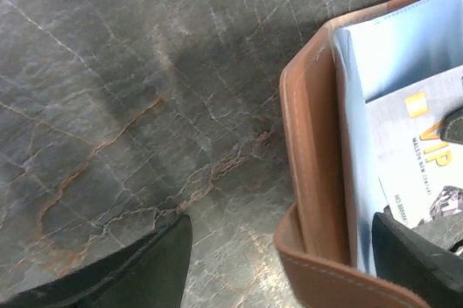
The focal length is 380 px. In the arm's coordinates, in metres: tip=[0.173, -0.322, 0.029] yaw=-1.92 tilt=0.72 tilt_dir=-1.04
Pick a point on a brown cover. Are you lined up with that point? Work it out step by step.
Brown cover: at (342, 293)
Going straight down, the gripper lands at: (255, 203)
Gap right in the picture ≈ -0.016 m (measured in the arm's xy plane; from this camera angle, the point appears right of the landing spot)
Gap up in the picture ≈ 0.012 m (measured in the arm's xy plane; from this camera angle, the point appears below the landing spot)
Picture right, in the arm's axes = (cos(yaw), sin(yaw)) = (cos(-1.92), sin(-1.92)) = (-0.342, -0.940)
Picture up, in the arm's axes = (-sin(yaw), cos(yaw)) = (0.940, -0.342)
Move = gap right * picture right + gap up * picture up = -0.016 * (-0.342, -0.940) + 0.012 * (0.940, -0.342) = (0.017, 0.011) m
Target = tip + move = (0.173, -0.322) + (0.017, 0.011) = (0.190, -0.311) m
Distance to move = sqrt(0.017^2 + 0.011^2) = 0.02025 m
Lined up (within 0.02 m)? 0.02025 >= 0.02, so no
